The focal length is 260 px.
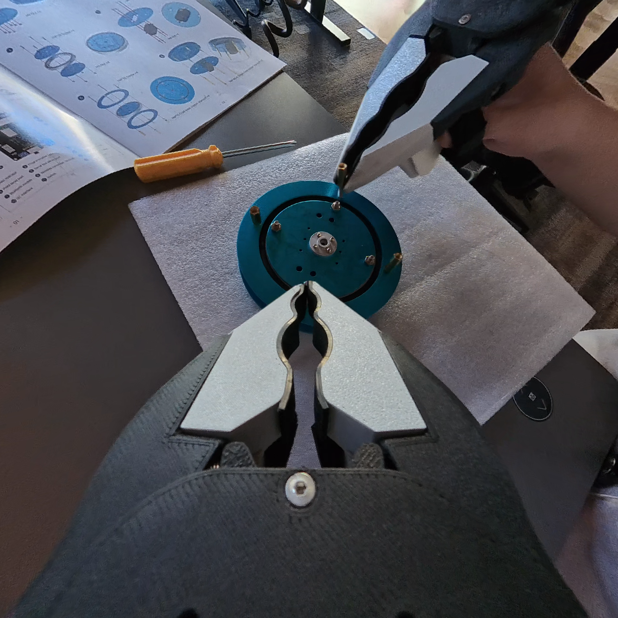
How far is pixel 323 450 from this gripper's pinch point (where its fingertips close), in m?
0.104

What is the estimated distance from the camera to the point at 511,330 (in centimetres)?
21.5

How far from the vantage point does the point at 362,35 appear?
5.479 ft

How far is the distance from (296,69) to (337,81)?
0.234 metres

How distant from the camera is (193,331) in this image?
177 mm

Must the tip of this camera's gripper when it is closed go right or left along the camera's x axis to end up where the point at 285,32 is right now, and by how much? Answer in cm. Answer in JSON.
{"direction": "left", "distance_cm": 3.7}

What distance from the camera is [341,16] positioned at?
5.602ft

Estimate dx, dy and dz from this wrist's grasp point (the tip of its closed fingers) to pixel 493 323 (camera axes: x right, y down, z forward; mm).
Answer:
(154, 26, 62)

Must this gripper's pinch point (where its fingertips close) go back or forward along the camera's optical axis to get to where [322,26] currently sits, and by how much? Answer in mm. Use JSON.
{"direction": "forward", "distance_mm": 1460}

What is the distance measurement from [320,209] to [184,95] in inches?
7.72

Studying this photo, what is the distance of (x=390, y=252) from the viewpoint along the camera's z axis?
0.195 meters

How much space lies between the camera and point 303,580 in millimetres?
40

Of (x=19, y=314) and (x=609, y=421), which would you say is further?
(x=609, y=421)

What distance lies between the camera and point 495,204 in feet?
3.607

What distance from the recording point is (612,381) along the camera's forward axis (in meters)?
0.216

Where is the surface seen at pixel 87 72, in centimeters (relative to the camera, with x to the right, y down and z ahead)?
(-20.5, -21.9, 24.0)

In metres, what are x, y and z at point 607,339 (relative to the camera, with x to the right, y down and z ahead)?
(0.264, 0.027, 0.229)

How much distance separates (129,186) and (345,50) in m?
2.048

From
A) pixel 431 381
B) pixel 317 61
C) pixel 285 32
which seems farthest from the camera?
pixel 317 61

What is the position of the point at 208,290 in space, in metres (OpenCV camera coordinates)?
(-0.073, -0.013, 0.189)

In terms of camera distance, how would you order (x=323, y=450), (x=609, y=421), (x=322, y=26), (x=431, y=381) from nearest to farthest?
(x=431, y=381)
(x=323, y=450)
(x=609, y=421)
(x=322, y=26)

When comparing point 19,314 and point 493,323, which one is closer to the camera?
point 19,314

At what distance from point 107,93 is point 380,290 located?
0.302m

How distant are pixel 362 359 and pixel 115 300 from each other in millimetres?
178

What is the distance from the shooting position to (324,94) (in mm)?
1404

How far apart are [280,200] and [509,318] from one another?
21.1 centimetres

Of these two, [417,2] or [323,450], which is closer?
[323,450]
